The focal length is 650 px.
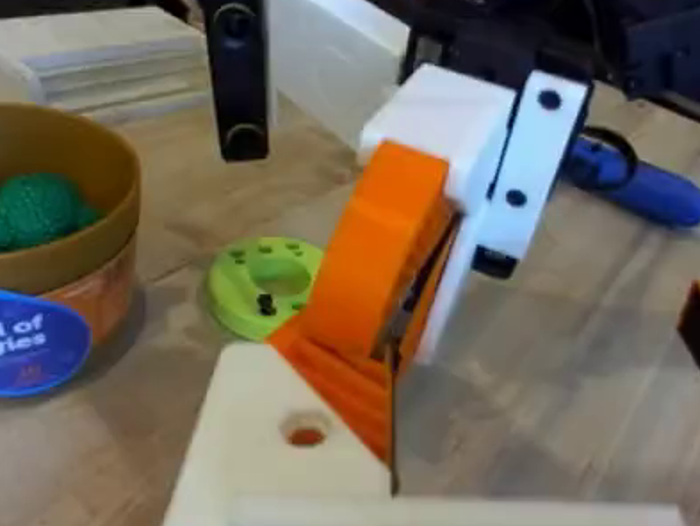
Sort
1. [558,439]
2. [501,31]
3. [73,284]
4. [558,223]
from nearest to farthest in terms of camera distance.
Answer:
[501,31], [73,284], [558,439], [558,223]

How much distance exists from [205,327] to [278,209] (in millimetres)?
145

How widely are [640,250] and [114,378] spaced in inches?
17.40

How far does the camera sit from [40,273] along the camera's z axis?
280 mm

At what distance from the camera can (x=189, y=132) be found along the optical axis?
1.918ft

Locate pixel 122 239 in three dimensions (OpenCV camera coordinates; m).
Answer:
(-0.107, -0.011, 0.312)

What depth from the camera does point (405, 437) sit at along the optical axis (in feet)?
1.163

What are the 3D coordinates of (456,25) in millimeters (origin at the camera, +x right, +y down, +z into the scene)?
(36, -80, 218)

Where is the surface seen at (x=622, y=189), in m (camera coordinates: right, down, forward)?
(0.259, -0.069, 0.603)

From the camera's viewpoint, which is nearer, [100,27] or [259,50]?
[259,50]

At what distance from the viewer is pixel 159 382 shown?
35.6cm

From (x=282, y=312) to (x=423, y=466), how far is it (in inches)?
4.78

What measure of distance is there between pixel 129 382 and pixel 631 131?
0.684m

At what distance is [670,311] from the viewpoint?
19.56 inches

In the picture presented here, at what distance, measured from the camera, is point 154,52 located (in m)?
0.596

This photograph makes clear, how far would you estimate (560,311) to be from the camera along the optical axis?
0.471 meters

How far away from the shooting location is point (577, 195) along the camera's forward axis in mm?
626

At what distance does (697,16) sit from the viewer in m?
0.259

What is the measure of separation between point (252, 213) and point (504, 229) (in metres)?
0.296

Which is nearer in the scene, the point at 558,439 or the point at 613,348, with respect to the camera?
the point at 558,439

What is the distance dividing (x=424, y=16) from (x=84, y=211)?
7.35 inches

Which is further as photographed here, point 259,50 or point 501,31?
point 259,50

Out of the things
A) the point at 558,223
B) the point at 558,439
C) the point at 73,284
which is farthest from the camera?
the point at 558,223
